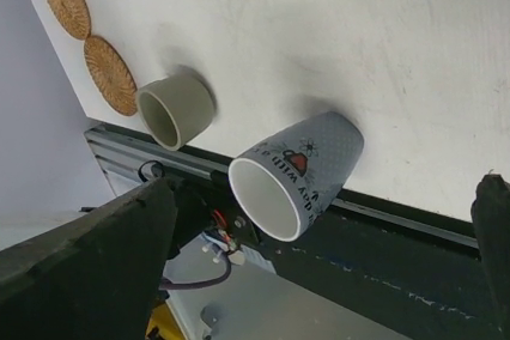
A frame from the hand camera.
Suppose the olive mug at <175, 110> slid a tiny bit right within the picture. Would its on-screen distance from the grey-blue mug at <296, 175> grow? Answer: no
Swinging the camera to the right, is the olive mug at <175, 110> lost from view later or earlier than the middle of the current shot? Answer: earlier
